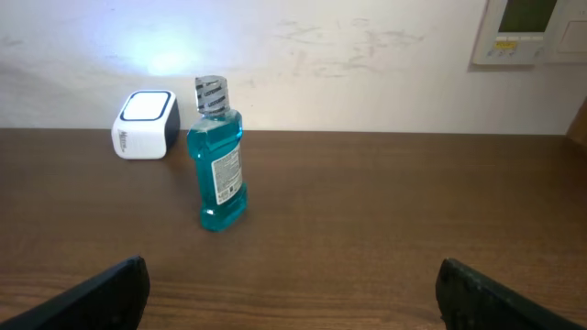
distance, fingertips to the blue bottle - 229 mm
